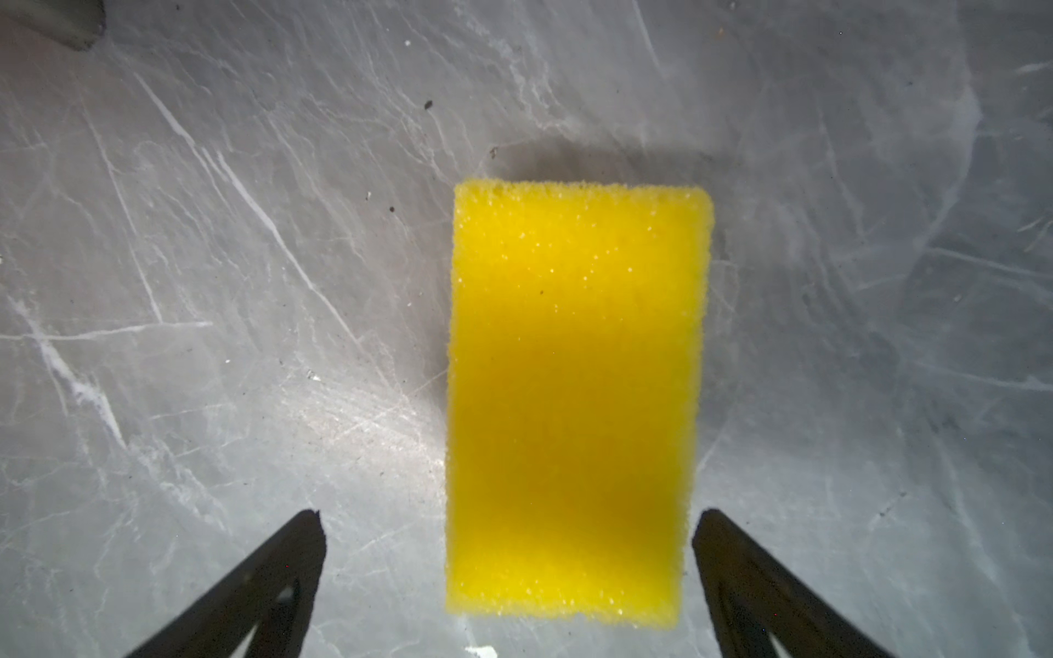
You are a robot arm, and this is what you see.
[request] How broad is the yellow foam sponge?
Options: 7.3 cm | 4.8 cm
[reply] 7.3 cm
